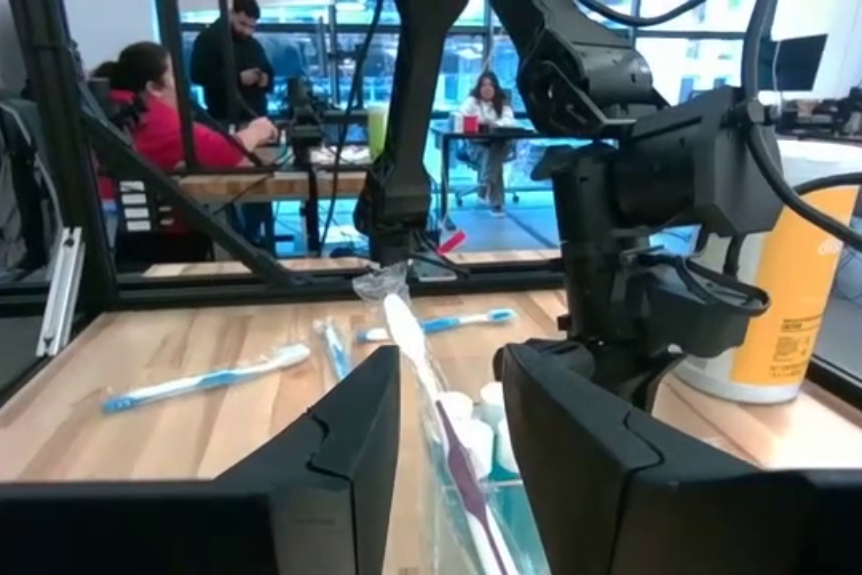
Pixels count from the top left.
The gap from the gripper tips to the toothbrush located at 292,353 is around 0.43 m.
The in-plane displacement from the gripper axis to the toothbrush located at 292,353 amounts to 0.13 m to the left and 0.19 m down.
